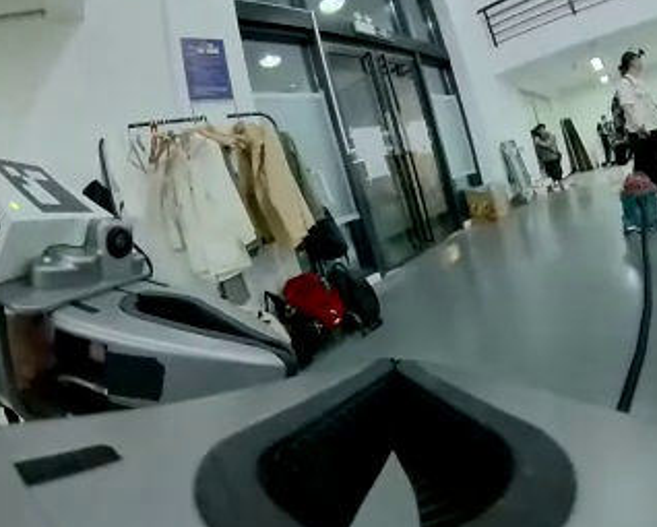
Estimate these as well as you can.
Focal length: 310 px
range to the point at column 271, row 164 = 6ft
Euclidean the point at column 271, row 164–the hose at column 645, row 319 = 7ft
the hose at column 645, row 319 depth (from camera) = 3ft
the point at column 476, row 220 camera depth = 13ft
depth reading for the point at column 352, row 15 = 10ft
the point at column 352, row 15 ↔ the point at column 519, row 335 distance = 12ft
